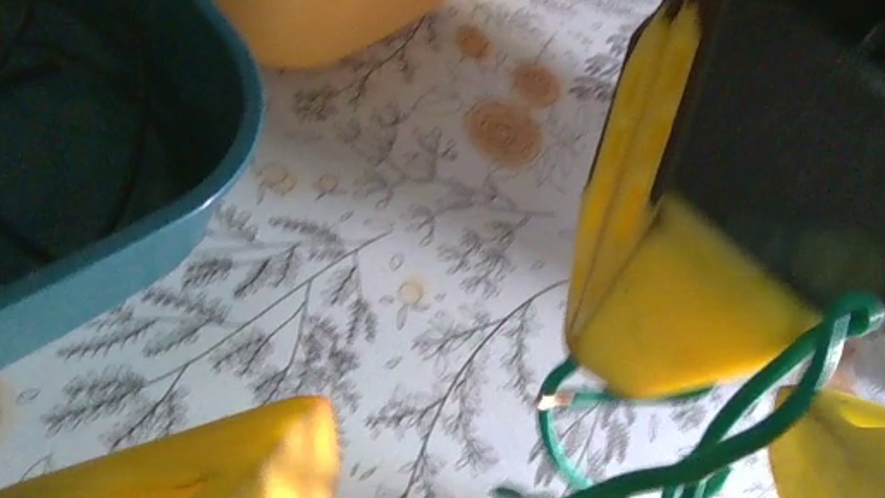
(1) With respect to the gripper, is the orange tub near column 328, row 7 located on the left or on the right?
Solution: left
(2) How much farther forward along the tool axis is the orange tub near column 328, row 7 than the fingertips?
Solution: 174 mm
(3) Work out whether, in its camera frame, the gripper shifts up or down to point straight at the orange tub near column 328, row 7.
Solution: up
